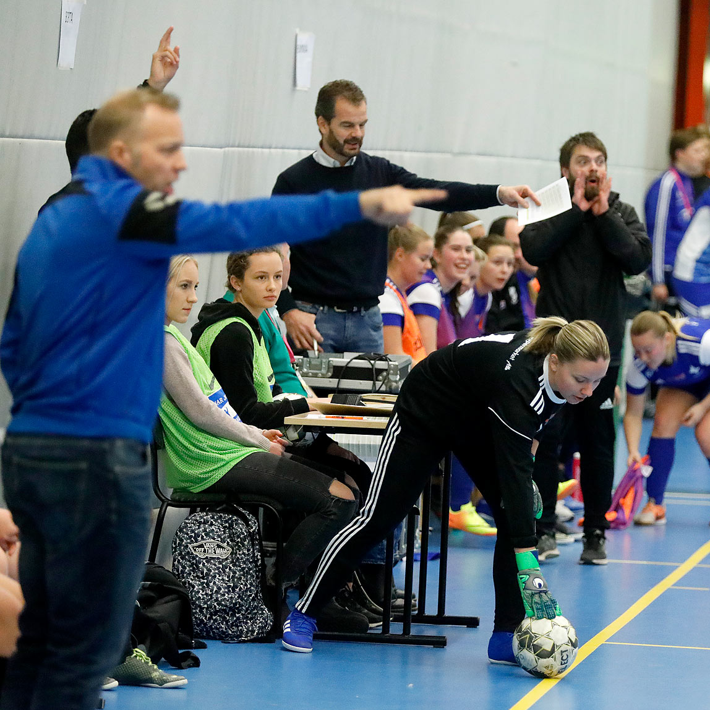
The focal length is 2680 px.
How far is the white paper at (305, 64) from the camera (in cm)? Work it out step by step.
Edges: (305, 31), (300, 90)
True size ≈ 30.7 cm
Apparent size = sqrt((305 - 300)^2 + (90 - 31)^2) = 59 px
Depth = focal length * true size / apparent size = 2680 * 30.7 / 59 = 1394.5 cm
